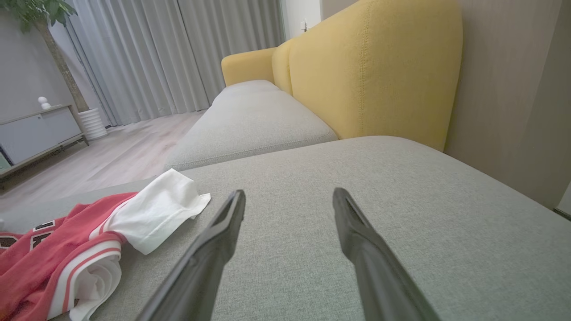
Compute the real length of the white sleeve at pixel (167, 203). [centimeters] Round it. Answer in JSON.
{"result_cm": 11}
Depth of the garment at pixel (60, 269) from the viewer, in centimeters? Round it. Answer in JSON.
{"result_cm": 18}
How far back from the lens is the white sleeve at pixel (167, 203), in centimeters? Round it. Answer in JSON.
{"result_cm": 27}
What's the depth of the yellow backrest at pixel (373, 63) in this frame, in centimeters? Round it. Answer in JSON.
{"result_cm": 54}
